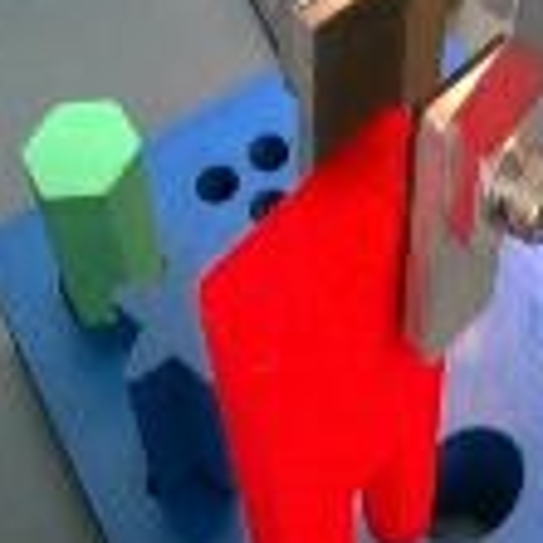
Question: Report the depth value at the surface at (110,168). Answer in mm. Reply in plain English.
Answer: The camera sees the surface at (110,168) at a depth of 273 mm.

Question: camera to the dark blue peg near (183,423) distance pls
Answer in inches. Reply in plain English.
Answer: The depth of the dark blue peg near (183,423) is 9.9 in.

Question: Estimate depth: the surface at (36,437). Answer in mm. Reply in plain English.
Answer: The surface at (36,437) is at a depth of 339 mm.

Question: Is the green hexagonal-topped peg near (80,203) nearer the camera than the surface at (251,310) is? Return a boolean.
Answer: False

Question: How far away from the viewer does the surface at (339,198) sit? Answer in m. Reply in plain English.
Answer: Measured from the camera, the surface at (339,198) is 0.136 m away.

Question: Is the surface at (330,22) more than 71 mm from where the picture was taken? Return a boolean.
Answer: True

